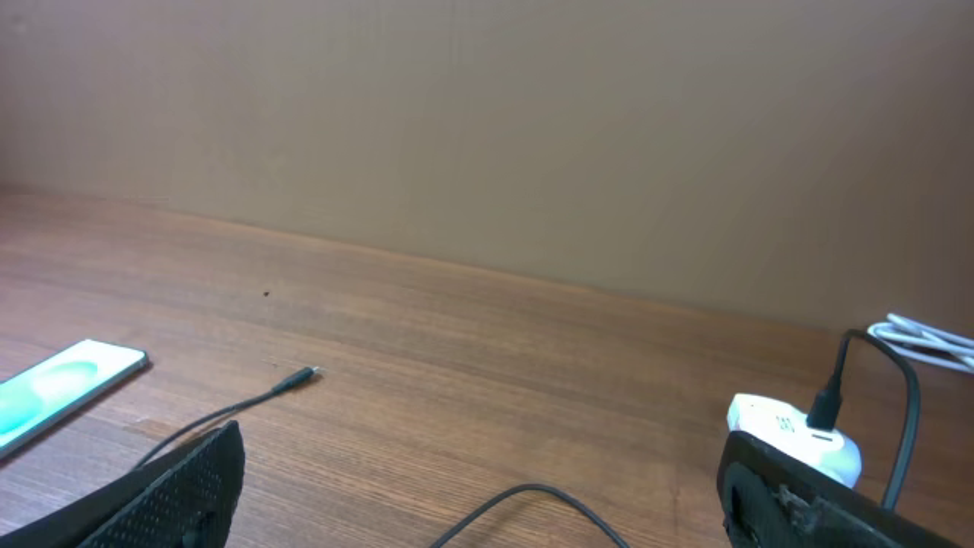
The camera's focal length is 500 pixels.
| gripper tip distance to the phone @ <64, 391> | 420 mm. |
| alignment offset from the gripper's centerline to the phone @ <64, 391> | Left by 316 mm, then down by 163 mm. |
